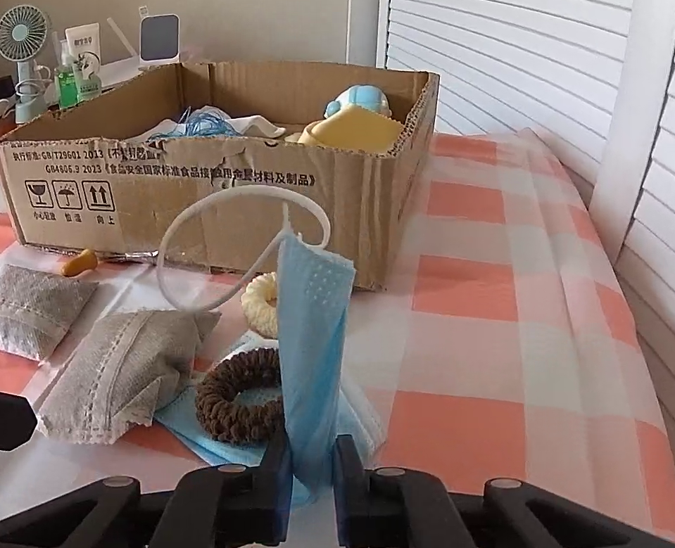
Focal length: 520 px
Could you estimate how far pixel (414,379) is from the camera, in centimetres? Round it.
22 cm.
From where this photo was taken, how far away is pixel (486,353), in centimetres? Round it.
Approximately 24 cm.
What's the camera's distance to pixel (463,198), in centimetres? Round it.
The camera is 38 cm from pixel (463,198).
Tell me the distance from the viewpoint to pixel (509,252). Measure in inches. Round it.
The camera is 12 in from pixel (509,252).
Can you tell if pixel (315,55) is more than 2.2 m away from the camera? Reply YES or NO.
NO
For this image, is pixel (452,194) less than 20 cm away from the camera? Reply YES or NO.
NO
